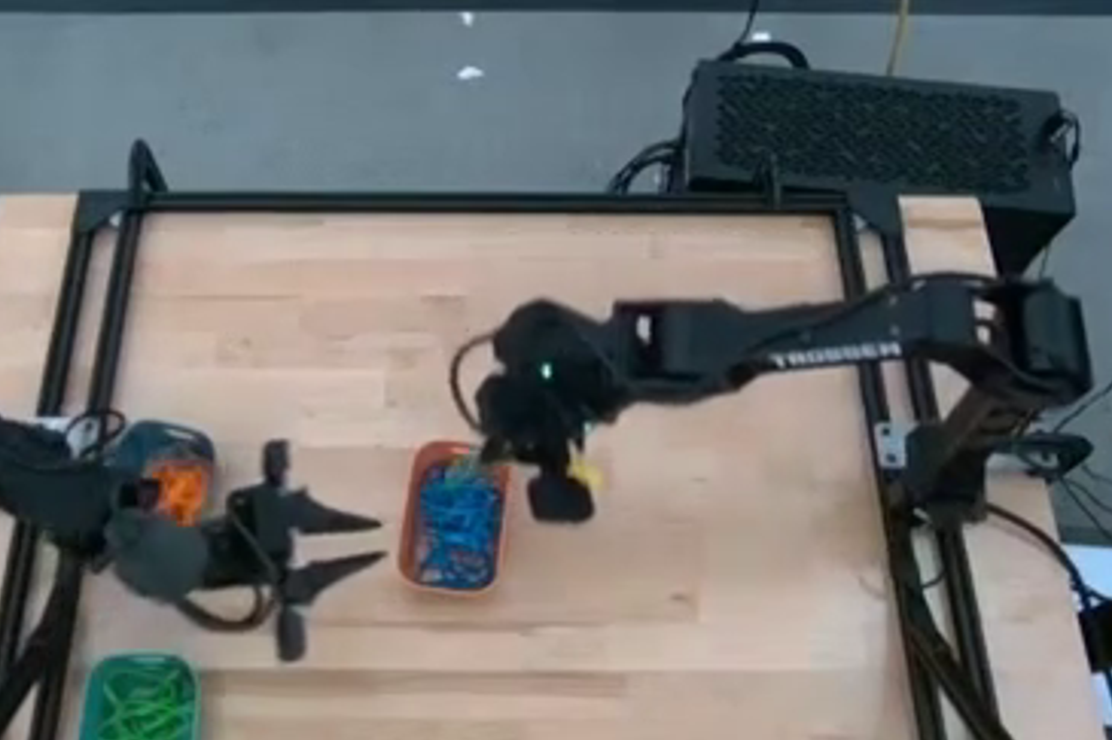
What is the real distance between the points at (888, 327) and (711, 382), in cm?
13.3
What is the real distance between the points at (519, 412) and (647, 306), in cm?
13.6
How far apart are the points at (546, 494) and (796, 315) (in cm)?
25.1
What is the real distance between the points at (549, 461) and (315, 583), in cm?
22.4
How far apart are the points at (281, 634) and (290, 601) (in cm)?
3.0
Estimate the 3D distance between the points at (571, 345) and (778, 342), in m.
0.151
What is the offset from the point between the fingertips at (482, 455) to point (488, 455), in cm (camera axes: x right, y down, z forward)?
0.5, -0.2, -1.9
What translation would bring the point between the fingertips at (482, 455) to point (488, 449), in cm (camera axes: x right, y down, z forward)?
0.5, -0.8, -1.8
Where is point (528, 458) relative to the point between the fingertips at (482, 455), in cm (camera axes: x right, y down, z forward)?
3.9, -0.5, -6.9
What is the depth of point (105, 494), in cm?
77.4
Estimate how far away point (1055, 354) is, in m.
0.664
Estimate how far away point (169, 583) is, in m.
0.700
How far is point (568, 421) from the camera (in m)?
0.824
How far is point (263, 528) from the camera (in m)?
0.746
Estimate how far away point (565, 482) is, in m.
0.829
